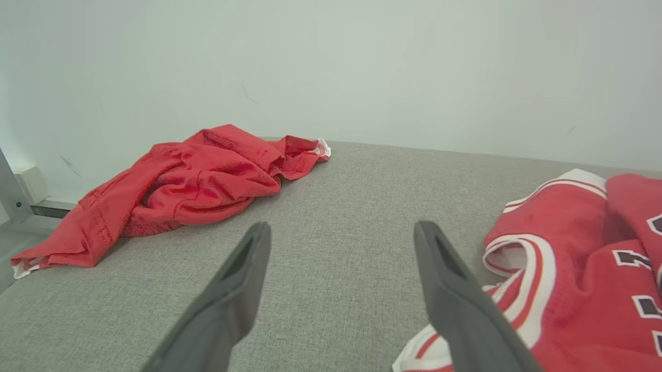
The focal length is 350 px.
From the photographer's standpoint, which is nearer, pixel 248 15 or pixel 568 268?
pixel 568 268

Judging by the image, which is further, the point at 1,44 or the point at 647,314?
the point at 1,44

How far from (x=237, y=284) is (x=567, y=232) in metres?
0.215

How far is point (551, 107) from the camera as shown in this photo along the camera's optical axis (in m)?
0.608

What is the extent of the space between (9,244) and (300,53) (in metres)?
0.761

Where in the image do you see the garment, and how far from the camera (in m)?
[655,294], 0.180 m

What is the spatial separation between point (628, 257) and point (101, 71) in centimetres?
85.8

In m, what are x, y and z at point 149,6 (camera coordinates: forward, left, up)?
(0.650, 0.321, 0.318)

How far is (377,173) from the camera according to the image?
40.9 cm

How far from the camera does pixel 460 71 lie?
24.05 inches

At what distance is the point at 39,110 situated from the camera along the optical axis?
771mm

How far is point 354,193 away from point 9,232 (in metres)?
0.843

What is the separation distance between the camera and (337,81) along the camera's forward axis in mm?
652

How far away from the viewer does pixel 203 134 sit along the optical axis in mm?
349

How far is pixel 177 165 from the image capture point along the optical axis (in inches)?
12.98

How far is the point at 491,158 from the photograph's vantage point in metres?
0.462

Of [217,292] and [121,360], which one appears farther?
[121,360]

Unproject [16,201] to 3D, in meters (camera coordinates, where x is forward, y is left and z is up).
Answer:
(0.752, 0.685, -0.033)
